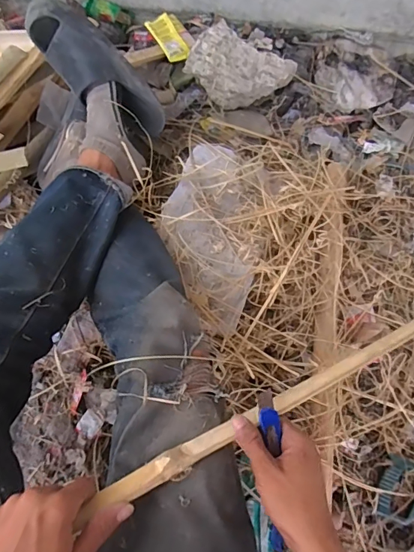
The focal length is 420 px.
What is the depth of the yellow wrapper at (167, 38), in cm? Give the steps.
Edges: (158, 16), (185, 60)
Actual size ≈ 12.3 cm
Apparent size = √((185 − 158)² + (60 − 16)²) = 52 px
Depth = focal length × actual size / apparent size = 420 × 12.3 / 52 = 99.3 cm
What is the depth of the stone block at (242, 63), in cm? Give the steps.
Edges: (199, 34), (286, 85)
Actual size ≈ 23.7 cm
Apparent size = √((286 − 199)² + (85 − 34)²) = 101 px
Depth = focal length × actual size / apparent size = 420 × 23.7 / 101 = 98.6 cm
